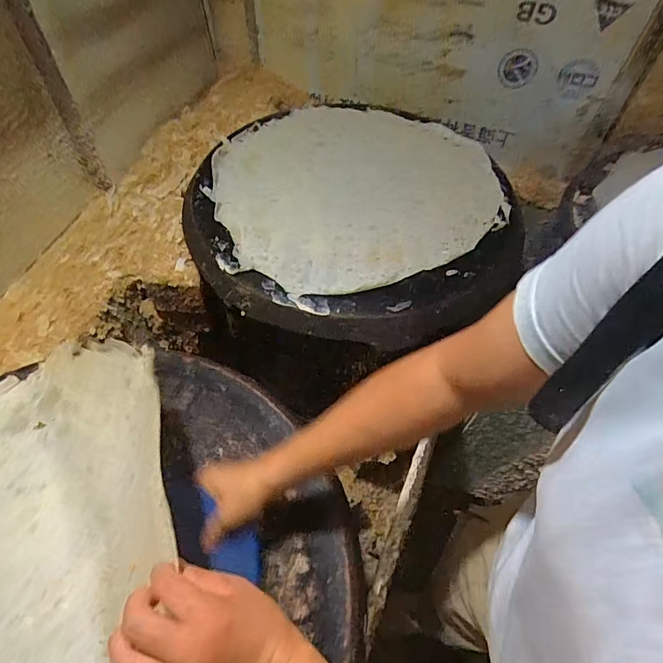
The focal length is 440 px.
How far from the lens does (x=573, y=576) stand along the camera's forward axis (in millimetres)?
230

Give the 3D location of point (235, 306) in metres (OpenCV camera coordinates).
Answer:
(-0.155, -0.041, 0.706)

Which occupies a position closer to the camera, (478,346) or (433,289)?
(478,346)

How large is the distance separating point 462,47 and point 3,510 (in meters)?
1.192

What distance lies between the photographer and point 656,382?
199 mm

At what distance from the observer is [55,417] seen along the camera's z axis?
552 mm

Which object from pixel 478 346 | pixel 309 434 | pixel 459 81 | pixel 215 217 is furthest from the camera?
pixel 459 81

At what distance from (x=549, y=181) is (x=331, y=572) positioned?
1221 mm

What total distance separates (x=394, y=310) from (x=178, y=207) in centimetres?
49.9

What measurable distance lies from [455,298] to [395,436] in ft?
1.212

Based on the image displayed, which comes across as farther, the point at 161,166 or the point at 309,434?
the point at 161,166

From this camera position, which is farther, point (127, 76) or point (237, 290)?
point (127, 76)

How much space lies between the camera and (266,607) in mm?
304

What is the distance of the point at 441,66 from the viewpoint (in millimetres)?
1062

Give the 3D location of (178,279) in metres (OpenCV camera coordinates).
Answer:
(-0.276, -0.094, 0.792)

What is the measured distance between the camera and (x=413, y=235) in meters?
0.752

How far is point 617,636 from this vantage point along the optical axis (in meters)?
0.204

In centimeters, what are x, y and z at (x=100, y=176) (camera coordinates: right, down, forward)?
(-47.3, -31.7, 89.8)

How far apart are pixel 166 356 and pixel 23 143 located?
1.644ft

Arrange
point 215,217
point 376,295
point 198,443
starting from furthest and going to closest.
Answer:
point 215,217, point 376,295, point 198,443

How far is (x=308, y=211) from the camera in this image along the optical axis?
2.532 ft

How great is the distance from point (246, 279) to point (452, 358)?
16.73 inches

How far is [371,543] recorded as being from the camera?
1.169 meters
